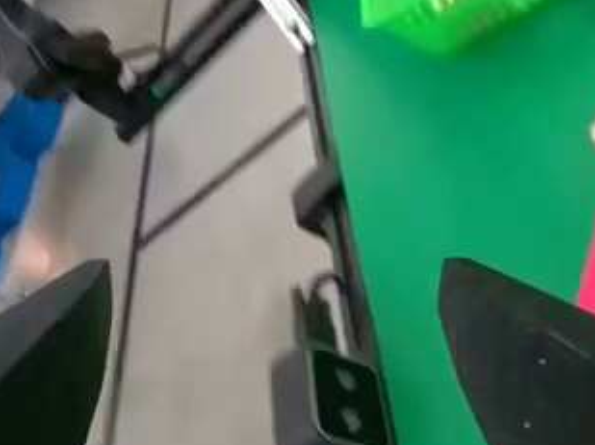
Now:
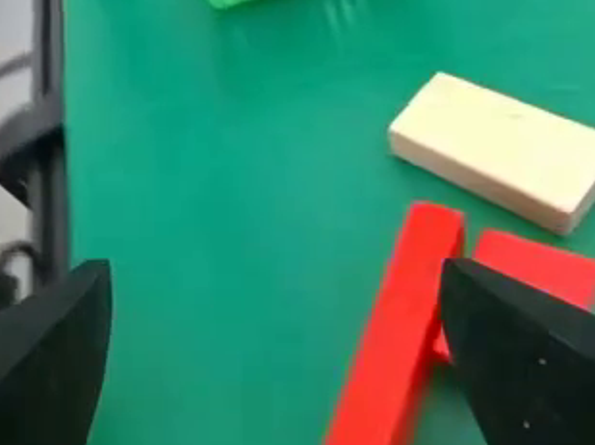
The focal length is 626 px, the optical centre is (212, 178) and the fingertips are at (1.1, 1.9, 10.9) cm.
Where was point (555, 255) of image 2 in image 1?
out of view
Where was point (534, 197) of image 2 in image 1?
out of view
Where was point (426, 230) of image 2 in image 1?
out of view
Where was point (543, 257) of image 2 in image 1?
out of view
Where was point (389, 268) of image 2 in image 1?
[591, 254]
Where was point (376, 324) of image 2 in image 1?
[581, 298]
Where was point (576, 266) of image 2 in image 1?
out of view
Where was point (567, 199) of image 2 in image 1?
out of view
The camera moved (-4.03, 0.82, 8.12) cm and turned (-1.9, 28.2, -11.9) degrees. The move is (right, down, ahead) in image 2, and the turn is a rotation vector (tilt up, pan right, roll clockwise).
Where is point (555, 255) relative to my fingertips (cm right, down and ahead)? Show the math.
Match in image 1: out of view, so can't triangulate
Depth by eye ≈ 15.9 cm
Right of the camera = (x - centre x) × depth / focal length = (555 - 212) × 15.9 / 626 = 8.7 cm
Down from the camera = (y - centre y) × depth / focal length = (255 - 178) × 15.9 / 626 = 2.0 cm
From the fingertips = (right, down, depth) - fingertips = (8.7, 2.0, 15.9) - (1.1, 1.9, 10.9) = (7.6, 0.1, 5.0) cm
Between the fingers? no
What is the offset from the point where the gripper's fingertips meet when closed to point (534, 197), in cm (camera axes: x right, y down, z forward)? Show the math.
Match in image 1: out of view, so can't triangulate
Depth by eye ≈ 17.7 cm
Right of the camera = (x - centre x) × depth / focal length = (534 - 212) × 17.7 / 626 = 9.1 cm
Down from the camera = (y - centre y) × depth / focal length = (197 - 178) × 17.7 / 626 = 0.5 cm
From the fingertips = (right, down, depth) - fingertips = (9.1, 0.5, 17.7) - (1.1, 1.9, 10.9) = (8.0, -1.4, 6.8) cm
Between the fingers? no
